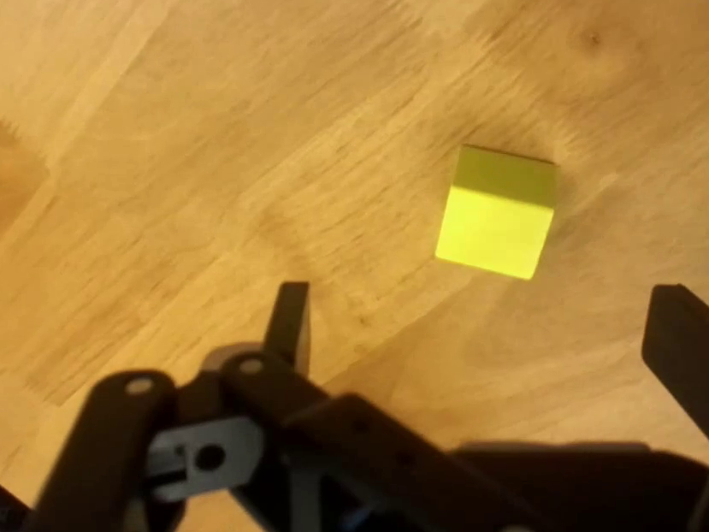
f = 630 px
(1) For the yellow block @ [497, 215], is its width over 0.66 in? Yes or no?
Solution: yes
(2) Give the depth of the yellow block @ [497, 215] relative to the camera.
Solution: Roughly 21.2 cm.
